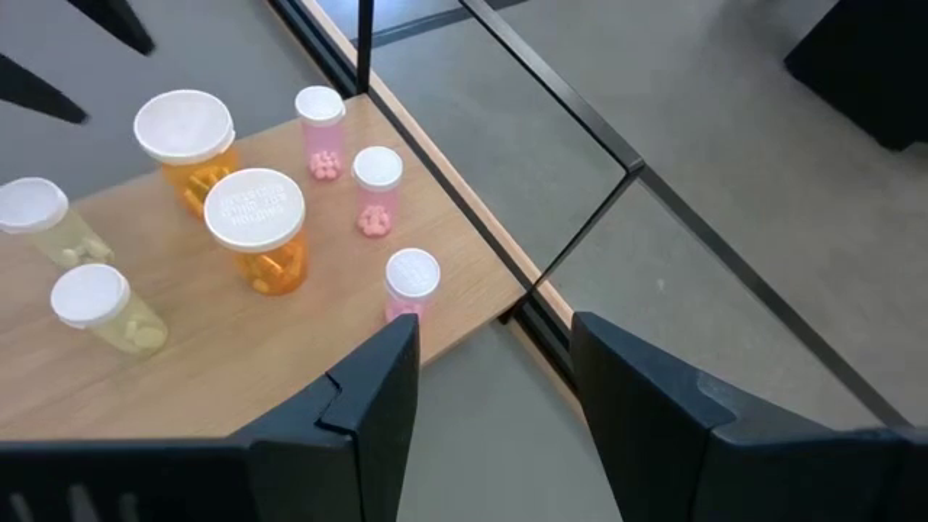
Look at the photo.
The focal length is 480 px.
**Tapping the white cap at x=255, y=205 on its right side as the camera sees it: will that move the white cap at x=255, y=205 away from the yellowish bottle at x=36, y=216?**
no

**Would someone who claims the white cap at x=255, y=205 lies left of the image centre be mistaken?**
no

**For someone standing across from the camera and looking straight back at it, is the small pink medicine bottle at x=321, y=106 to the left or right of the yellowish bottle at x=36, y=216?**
left

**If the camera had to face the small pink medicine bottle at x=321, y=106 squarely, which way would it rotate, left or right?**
left

